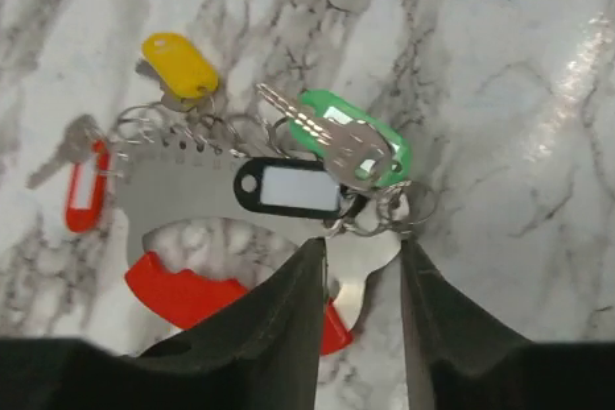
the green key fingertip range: 2.2 inches.
